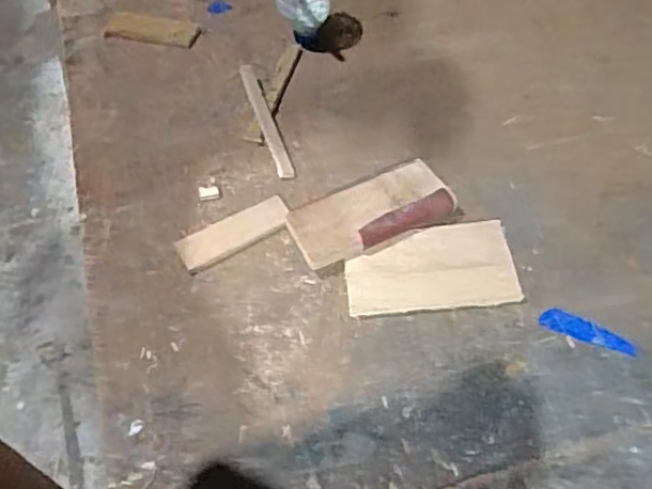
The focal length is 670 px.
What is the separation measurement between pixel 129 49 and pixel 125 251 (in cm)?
29.1

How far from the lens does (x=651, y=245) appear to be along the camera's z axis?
0.616m

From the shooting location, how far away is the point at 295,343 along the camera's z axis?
58.7 centimetres

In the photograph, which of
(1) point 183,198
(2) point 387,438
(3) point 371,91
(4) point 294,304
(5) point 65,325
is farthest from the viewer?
(5) point 65,325

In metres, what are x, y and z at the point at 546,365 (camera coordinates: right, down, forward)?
(0.184, 0.101, 0.559)

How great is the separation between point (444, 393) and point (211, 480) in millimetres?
200

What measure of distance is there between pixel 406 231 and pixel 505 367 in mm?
151

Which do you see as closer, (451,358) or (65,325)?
(451,358)

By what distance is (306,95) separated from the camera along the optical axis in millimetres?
745

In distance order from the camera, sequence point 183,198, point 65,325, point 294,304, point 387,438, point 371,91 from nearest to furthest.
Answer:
point 387,438 → point 294,304 → point 183,198 → point 371,91 → point 65,325

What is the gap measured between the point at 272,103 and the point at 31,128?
1.286 metres

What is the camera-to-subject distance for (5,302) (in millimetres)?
1522

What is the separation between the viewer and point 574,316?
579 millimetres

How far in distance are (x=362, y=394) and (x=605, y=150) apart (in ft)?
1.190

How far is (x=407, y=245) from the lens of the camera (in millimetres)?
619

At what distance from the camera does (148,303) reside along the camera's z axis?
61.2 centimetres

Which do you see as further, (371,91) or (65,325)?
(65,325)

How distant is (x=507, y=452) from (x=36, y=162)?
1547 millimetres

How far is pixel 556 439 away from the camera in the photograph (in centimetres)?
52.5

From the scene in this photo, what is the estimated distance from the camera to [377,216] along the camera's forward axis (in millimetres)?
618

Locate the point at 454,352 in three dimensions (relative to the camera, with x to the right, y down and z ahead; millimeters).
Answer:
(110, 93, 571)

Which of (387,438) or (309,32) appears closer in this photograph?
(387,438)

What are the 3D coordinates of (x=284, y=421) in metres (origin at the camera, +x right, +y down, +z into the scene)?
(-0.034, 0.145, 0.549)
